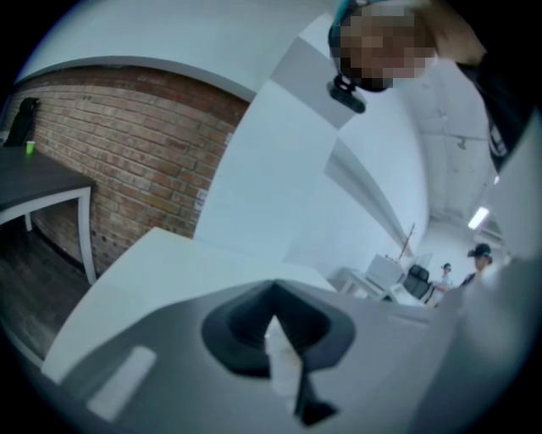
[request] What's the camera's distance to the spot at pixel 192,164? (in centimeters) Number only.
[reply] 53.2
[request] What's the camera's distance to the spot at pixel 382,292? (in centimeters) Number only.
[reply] 77.1
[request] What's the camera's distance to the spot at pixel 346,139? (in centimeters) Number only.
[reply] 59.0
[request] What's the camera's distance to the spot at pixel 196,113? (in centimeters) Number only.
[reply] 46.2
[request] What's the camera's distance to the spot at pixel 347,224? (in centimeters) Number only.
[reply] 100.5
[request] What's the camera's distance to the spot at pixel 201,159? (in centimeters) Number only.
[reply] 54.1
